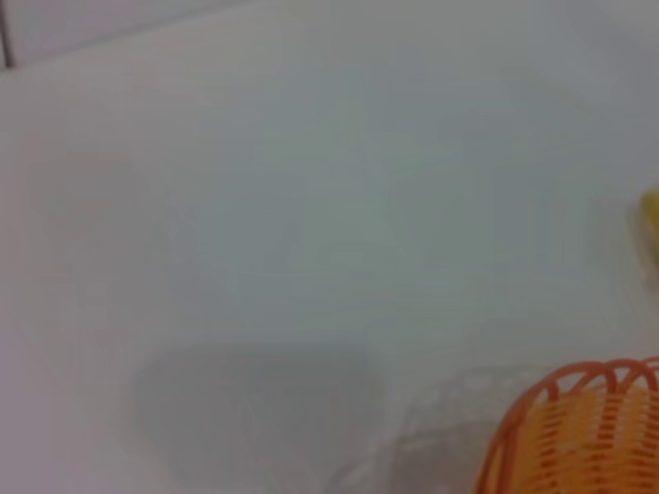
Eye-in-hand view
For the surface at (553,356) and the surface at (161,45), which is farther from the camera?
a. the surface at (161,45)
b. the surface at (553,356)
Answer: a
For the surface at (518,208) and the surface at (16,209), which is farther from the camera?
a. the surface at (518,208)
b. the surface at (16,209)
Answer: a
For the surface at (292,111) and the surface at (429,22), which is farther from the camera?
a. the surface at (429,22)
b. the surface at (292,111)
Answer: a
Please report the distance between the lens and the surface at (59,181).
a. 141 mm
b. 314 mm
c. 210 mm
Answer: b
